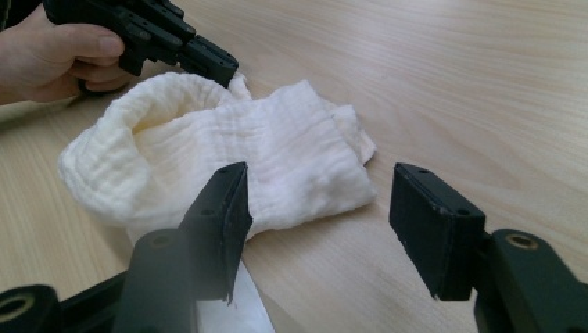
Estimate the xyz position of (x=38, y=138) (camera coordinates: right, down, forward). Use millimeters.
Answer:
(-233, -26, 273)

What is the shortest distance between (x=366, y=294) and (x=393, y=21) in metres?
0.23

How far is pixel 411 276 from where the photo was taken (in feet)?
0.46

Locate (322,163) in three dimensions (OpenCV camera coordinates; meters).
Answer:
(0.015, -0.002, 0.161)

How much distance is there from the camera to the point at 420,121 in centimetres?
19.4

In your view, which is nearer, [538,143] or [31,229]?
[538,143]

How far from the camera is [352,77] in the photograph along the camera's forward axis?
0.765 feet

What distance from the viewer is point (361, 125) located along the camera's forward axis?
20.1 centimetres

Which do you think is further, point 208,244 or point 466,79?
point 466,79

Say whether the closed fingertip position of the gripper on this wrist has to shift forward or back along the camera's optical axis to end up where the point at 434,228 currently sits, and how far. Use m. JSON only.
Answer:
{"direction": "back", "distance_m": 0.039}

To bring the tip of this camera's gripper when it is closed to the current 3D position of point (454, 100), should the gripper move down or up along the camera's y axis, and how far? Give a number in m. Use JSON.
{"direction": "up", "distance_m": 0.050}

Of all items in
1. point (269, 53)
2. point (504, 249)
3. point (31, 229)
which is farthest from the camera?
point (269, 53)

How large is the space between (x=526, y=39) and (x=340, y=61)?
135 millimetres

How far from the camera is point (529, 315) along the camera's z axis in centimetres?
4.8

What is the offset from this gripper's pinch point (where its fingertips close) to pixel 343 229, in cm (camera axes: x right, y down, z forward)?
(1.8, 2.7, 4.8)

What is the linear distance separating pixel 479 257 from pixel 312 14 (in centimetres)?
29.5

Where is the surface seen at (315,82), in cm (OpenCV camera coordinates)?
(1.7, -6.6, 23.9)

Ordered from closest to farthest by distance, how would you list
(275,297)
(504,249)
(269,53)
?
(504,249) < (275,297) < (269,53)

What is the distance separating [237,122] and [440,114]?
0.13 metres

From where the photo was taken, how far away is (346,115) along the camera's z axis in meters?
0.18

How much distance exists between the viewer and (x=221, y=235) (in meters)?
0.07

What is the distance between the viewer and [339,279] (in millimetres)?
146

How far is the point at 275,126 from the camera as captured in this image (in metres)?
0.18

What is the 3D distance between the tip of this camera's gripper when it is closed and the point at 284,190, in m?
0.05

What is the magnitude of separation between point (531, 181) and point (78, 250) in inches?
10.40

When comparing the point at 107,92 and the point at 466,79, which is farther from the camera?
the point at 107,92
